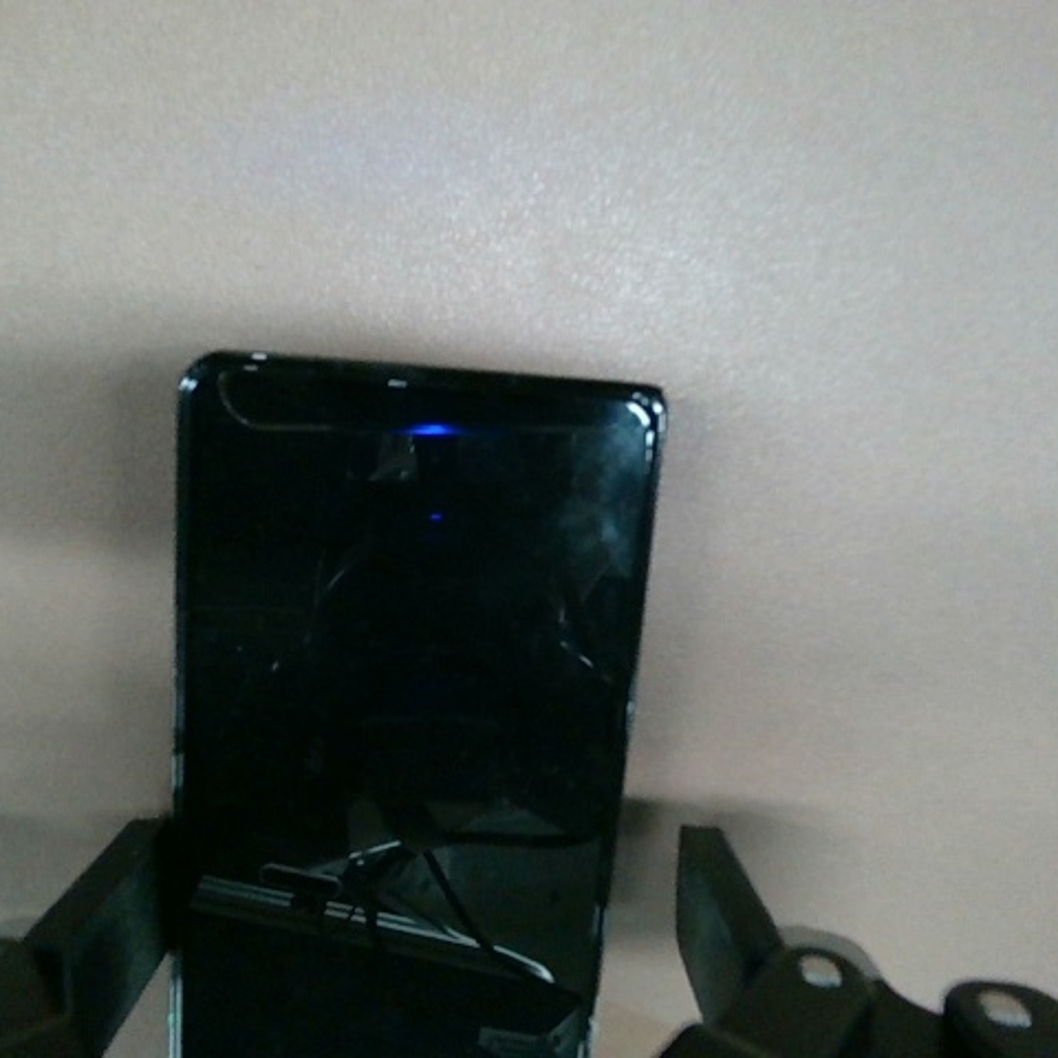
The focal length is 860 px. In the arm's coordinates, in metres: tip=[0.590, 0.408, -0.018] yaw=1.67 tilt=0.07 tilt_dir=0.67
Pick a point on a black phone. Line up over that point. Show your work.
Black phone: pixel (413, 545)
Spot straight below the gripper: (434, 842)
Error right in the image ≈ -0.001 m
Error up in the image ≈ 0.064 m
Image right, in the arm's axes = (cos(yaw), sin(yaw)) = (cos(1.67), sin(1.67)) = (-0.099, 0.995)
Image up, in the arm's axes = (-sin(yaw), cos(yaw)) = (-0.995, -0.099)
Move = error right · image right + error up · image up = -0.001 · (-0.099, 0.995) + 0.064 · (-0.995, -0.099) = (-0.064, -0.007) m
Goal = tip + move = (0.590, 0.408) + (-0.064, -0.007) = (0.526, 0.401) m
Length of the move = √((-0.064)² + (-0.007)²) = 0.064 m
Lined up already (within 0.02 m)? 0.064 ≥ 0.02, so no
